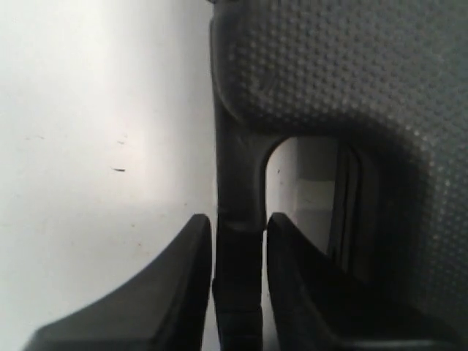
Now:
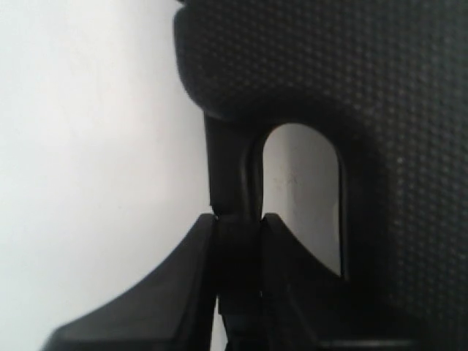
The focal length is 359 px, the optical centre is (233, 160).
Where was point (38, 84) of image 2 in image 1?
out of view
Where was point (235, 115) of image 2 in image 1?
moved
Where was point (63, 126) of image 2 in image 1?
out of view
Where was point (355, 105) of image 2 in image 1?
moved
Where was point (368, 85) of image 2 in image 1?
moved
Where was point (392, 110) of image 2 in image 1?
moved
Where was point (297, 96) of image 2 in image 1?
moved
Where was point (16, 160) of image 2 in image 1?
out of view
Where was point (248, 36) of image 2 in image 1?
moved
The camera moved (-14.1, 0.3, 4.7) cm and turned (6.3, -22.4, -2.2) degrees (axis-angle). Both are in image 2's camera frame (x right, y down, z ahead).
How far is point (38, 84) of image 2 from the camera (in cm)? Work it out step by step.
Match in image 1: out of view, so can't triangulate
Estimated depth ≈ 19.0 cm
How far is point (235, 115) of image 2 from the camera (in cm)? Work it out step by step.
Match in image 1: it moved, so can't triangulate
Estimated depth ≈ 7.8 cm
